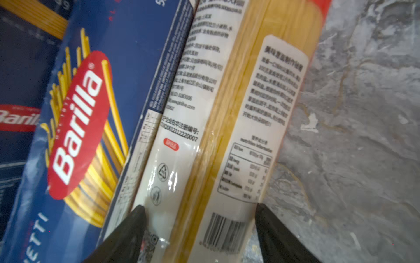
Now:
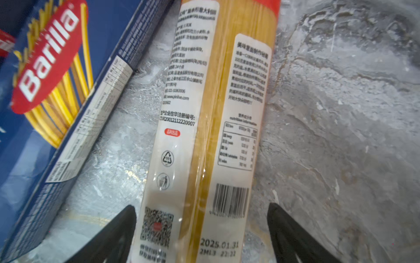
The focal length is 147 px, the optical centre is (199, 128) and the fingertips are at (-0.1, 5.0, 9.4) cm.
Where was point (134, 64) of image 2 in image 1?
[163, 108]
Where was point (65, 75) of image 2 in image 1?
[98, 148]
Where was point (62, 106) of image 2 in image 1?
[100, 183]
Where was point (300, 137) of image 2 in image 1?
[380, 163]
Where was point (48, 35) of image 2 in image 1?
[73, 104]
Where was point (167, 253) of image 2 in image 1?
out of view
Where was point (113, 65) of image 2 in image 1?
[146, 121]
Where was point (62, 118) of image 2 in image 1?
[102, 196]
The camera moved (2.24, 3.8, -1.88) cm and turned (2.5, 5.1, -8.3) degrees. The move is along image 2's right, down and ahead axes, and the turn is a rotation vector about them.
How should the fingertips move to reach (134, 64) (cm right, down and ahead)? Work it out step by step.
Same point in image 1: (163, 108)
Lens distortion: small
With the camera's turn undone = (163, 108) rotated by (-2.5, -5.1, 8.3) degrees = (152, 108)
Shift in y = 108 − 64 = 44 px
Pixels from centre = 108 − 128 = -20 px
Depth = (focal length × move down − pixels from centre × move ahead) / shift = (147 × 3.8 − (-20) × (-1.88)) / 44 = (558.6 − 37.6) / 44 = 521 / 44 = 11.8 cm
Right of the camera ≈ -5.2 cm
Down from the camera ≈ -4.8 cm
Offset = (right, down, depth) − fingertips = (-5.2, -4.8, 11.8) − (-0.1, 5.0, 9.4) = (-5.1, -9.8, 2.4) cm
Would the fingertips close on that exact spot? no
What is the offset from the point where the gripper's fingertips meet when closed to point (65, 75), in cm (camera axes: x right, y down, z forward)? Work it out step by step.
Same point in image 1: (98, 148)
Lens distortion: small
With the camera's turn undone = (98, 148) rotated by (-2.5, -5.1, 8.3) degrees = (74, 139)
Shift in y = 139 − 75 = 64 px
Pixels from centre = 139 − 128 = 11 px
Depth = (focal length × move down − pixels from centre × move ahead) / shift = (147 × 3.8 − 11 × (-1.88)) / 64 = (558.6 − (-20.68)) / 64 = 579.28 / 64 = 9.1 cm
Right of the camera ≈ -8.3 cm
Down from the camera ≈ -3.1 cm
Offset = (right, down, depth) − fingertips = (-8.3, -3.1, 9.1) − (-0.1, 5.0, 9.4) = (-8.2, -8.1, -0.3) cm
Would the fingertips close on that exact spot? no
